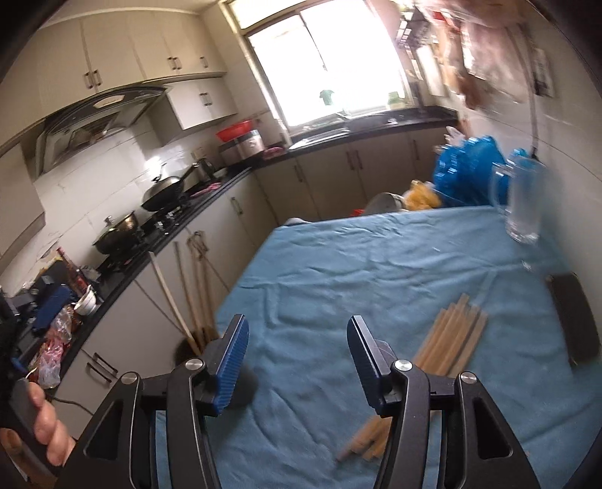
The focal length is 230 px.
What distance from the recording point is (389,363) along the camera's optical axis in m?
0.079

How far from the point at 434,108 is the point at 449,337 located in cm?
169.7

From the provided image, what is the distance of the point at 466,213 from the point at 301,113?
6.121ft

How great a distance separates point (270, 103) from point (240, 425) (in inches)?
85.55

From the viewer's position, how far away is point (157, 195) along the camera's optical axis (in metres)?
1.106

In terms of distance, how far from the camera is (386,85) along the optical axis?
4.432ft

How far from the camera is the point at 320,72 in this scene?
1.459 metres

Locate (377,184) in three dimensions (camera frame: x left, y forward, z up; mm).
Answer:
(-519, 1361, 480)

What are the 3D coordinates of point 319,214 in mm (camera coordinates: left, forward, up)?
(-167, 1666, 334)

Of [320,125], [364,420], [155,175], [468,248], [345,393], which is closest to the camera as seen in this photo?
[364,420]

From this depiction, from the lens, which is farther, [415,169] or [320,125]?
[320,125]

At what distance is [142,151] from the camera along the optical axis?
1.277 meters

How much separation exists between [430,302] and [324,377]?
7.28 inches

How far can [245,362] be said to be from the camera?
0.331 meters

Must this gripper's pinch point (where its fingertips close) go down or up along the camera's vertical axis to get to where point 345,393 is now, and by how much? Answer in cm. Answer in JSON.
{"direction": "down", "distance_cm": 12.5}

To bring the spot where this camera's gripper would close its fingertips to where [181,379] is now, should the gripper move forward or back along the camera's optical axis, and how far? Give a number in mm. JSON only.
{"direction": "back", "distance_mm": 62}

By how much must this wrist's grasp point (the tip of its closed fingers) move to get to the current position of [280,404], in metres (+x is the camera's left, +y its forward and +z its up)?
(0.023, 0.127, -0.150)

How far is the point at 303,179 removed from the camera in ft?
4.968

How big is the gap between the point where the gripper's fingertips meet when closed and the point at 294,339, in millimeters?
226

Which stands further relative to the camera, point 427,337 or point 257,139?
point 257,139

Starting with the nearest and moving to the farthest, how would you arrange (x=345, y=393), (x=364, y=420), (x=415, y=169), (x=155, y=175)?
(x=364, y=420) → (x=345, y=393) → (x=415, y=169) → (x=155, y=175)

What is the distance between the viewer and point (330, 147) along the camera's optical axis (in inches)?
51.39

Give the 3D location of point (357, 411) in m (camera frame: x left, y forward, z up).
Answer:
(-0.070, 0.218, -0.175)

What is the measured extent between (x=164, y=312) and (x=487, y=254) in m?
1.149

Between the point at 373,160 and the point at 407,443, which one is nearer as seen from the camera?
the point at 407,443

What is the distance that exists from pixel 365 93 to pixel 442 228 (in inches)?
66.59

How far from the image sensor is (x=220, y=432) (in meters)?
0.238
